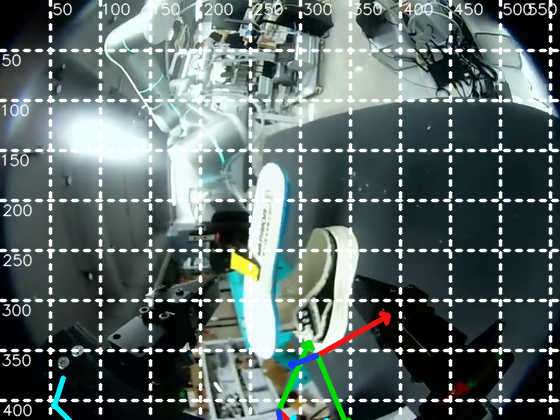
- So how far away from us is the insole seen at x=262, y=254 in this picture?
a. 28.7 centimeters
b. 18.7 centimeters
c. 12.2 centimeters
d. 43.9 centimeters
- b.
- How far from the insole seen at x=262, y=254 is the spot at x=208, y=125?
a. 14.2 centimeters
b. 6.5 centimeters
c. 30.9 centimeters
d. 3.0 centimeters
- c.
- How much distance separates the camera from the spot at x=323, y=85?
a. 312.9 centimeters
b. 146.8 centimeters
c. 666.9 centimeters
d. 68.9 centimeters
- b.
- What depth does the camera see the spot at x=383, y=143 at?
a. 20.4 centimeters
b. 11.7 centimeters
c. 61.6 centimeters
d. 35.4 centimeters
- a.
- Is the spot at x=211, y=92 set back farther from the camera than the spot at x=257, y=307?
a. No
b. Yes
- b.
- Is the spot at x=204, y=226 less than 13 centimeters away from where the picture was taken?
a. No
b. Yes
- a.
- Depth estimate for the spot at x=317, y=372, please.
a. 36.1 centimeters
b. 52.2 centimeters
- a.
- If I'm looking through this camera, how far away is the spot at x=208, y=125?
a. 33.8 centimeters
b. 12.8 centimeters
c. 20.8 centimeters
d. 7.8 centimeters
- a.
